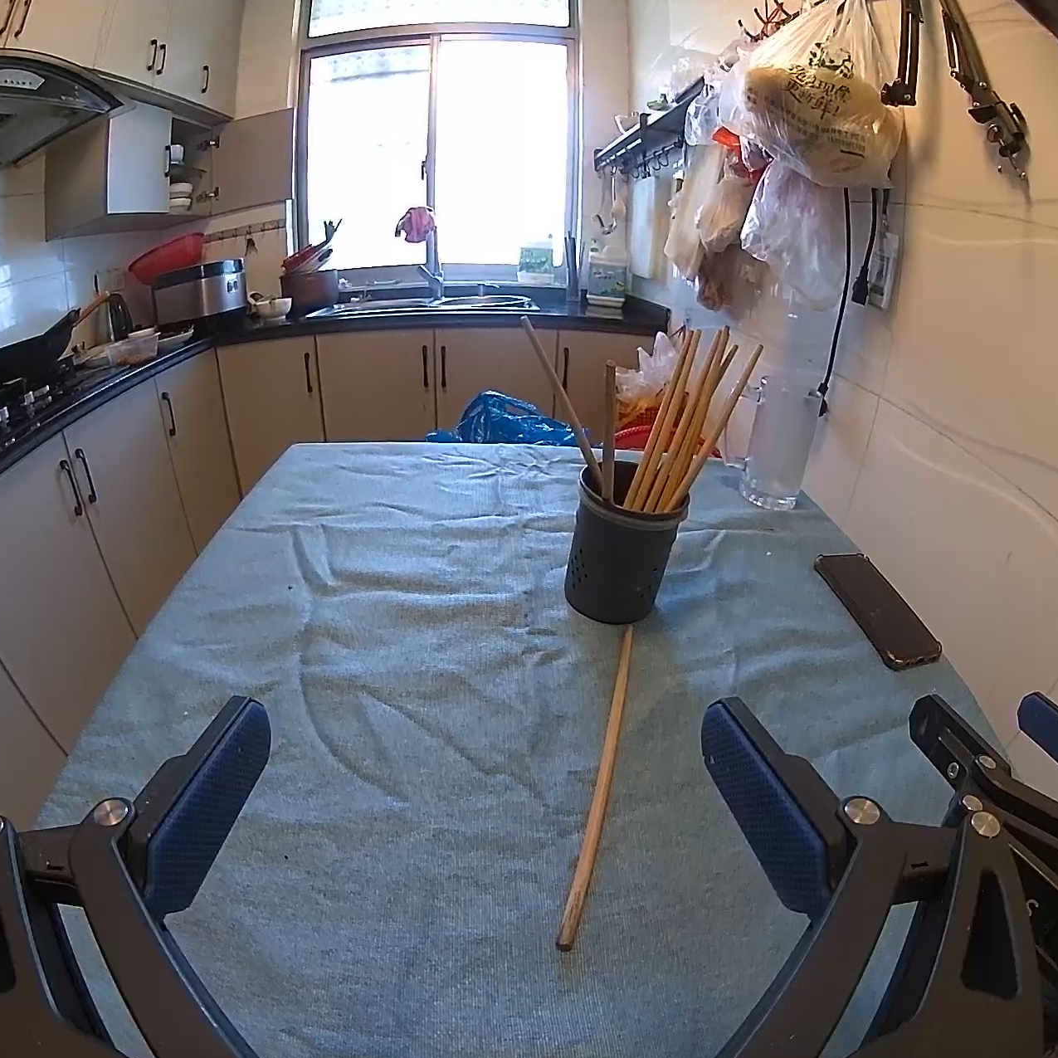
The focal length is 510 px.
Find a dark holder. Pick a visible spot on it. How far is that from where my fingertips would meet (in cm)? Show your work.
Where the fingertips would meet: pixel (486, 686), depth ≈ 13.1 cm
Dark holder: pixel (622, 548), depth ≈ 34.1 cm
Forward = object depth - fingertip depth = 34.1 - 13.1 = 21.0 cm
Right of the fingertips ≈ 9.2 cm
Down from the fingertips ≈ -3.8 cm
Distance = sqrt(forward^2 + right^2 + down^2) = sqrt(21.0^2 + 9.2^2 + (-3.8)^2) = 23.2 cm
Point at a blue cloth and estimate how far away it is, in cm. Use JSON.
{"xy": [373, 919], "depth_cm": 19.0}
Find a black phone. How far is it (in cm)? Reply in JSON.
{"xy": [904, 642], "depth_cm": 33.8}
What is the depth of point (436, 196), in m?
1.670
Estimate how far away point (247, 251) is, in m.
1.646
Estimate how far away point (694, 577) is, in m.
0.432
